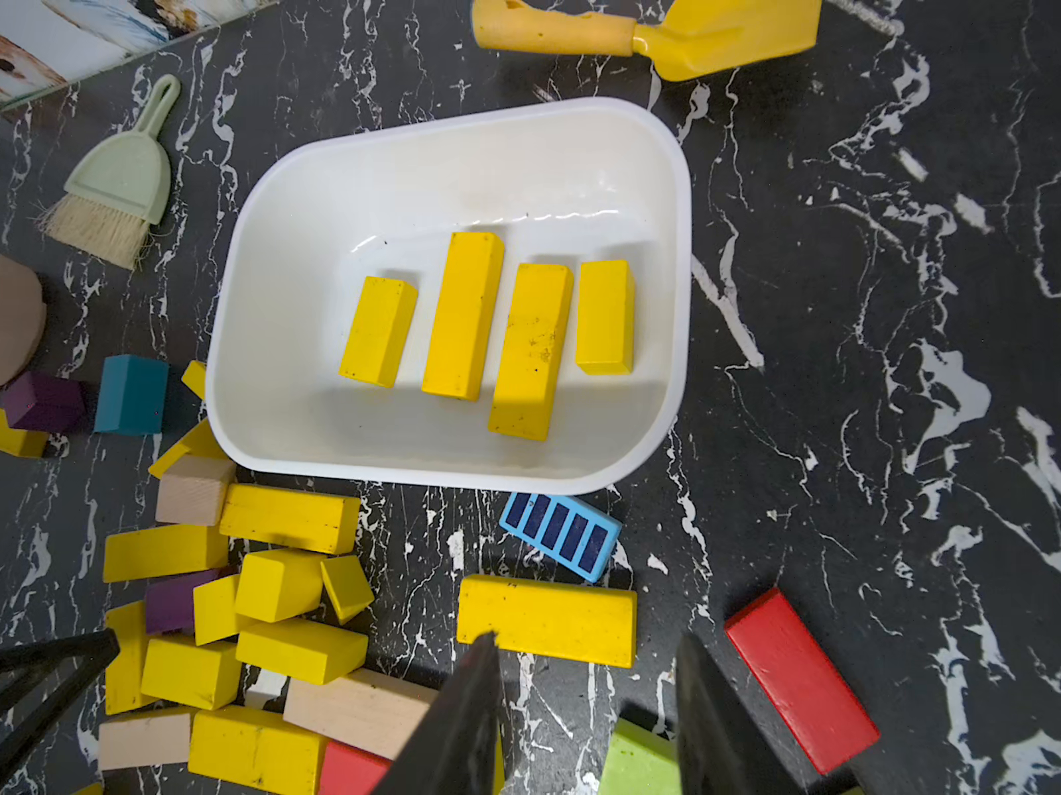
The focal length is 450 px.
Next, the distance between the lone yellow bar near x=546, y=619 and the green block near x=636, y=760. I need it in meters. 0.067
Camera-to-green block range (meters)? 0.197
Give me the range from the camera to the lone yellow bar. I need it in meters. 0.217
